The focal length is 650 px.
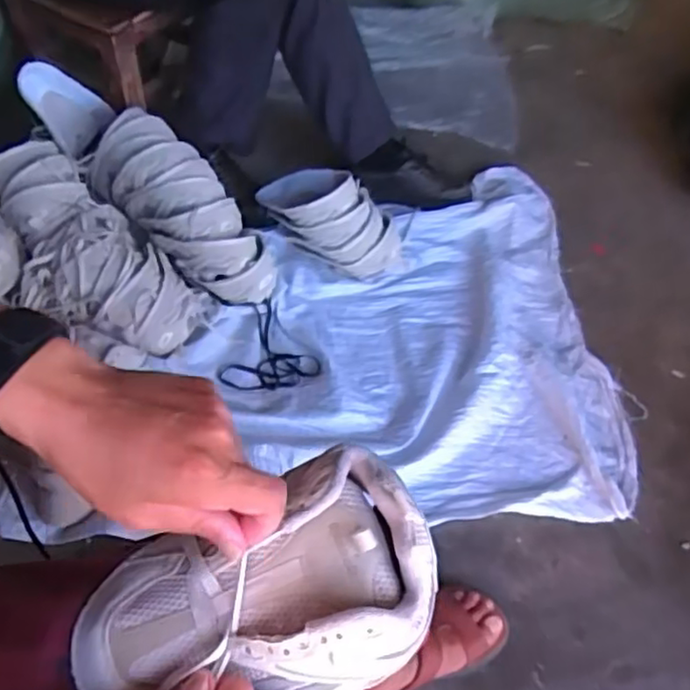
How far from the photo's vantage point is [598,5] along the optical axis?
1570 mm

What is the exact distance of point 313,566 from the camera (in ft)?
1.227

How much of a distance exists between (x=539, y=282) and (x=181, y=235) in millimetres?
645

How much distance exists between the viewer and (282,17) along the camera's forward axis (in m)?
0.995

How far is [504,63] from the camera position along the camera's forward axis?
57.92 inches

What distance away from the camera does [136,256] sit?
3.190 feet

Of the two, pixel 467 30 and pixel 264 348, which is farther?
pixel 467 30

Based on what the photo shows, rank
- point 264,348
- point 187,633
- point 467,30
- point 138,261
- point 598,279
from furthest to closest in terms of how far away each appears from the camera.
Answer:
point 467,30, point 598,279, point 264,348, point 138,261, point 187,633

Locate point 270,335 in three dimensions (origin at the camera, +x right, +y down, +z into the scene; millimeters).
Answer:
(-125, -15, 1082)

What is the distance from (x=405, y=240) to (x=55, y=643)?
95.4 centimetres

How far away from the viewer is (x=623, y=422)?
1061 mm

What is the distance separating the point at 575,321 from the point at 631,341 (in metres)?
0.100

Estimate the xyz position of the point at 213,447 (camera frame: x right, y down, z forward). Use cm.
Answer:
(-6.6, 5.1, 32.6)

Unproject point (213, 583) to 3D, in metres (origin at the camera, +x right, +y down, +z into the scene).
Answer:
(-0.076, 0.137, 0.372)

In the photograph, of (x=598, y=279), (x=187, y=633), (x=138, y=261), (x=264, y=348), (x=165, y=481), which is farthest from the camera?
(x=598, y=279)

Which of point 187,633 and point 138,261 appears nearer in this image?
point 187,633

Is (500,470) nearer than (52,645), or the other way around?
(52,645)

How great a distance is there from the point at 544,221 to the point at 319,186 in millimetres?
465

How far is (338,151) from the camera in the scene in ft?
4.188

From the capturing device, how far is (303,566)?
14.73 inches

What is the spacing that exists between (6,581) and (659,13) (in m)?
1.835

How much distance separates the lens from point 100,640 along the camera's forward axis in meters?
0.354

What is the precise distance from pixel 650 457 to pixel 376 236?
1.852 ft
